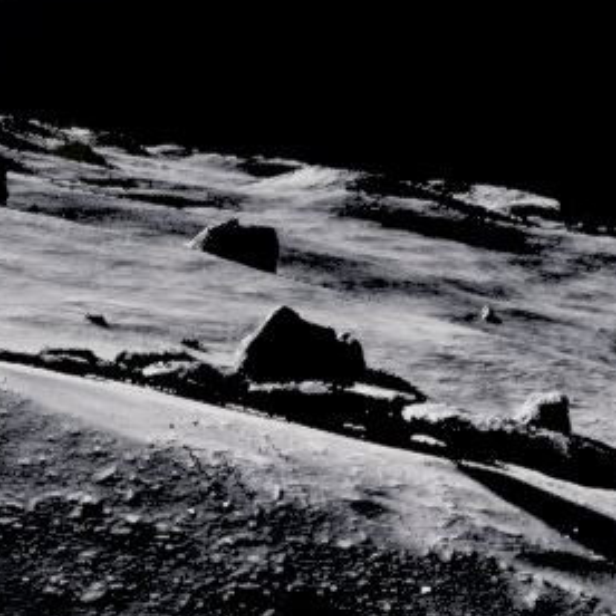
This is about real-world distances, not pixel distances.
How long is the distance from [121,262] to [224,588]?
7568cm

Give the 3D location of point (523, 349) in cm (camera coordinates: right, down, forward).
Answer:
(1885, 375, 7168)

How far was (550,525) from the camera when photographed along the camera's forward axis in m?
6.17

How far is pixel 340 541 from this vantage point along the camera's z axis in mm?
4472

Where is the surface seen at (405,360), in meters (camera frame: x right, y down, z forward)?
(6.48, 3.77, 54.37)

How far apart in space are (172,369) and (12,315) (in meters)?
36.5

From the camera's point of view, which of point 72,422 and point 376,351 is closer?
point 72,422

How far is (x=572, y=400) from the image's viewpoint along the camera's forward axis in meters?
51.4

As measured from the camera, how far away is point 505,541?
5304mm

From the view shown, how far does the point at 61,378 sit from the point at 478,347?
62134 mm

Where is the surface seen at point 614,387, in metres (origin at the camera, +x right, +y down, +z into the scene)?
(22.20, 5.92, 60.48)

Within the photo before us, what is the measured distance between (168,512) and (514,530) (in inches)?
107

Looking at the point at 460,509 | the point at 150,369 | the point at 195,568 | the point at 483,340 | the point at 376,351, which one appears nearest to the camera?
the point at 195,568

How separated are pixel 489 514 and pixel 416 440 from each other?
4.74 m

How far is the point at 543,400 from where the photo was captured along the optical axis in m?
39.4

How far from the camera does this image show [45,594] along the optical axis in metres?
3.39

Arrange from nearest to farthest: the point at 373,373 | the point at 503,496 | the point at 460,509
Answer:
1. the point at 460,509
2. the point at 503,496
3. the point at 373,373

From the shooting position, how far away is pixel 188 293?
65.6 meters

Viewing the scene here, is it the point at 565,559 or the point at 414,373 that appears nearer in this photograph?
the point at 565,559

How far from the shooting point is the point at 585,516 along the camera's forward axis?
22.7 ft

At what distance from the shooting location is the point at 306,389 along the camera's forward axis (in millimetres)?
8340

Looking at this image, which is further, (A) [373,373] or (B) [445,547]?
(A) [373,373]

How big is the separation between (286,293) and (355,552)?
73288 millimetres
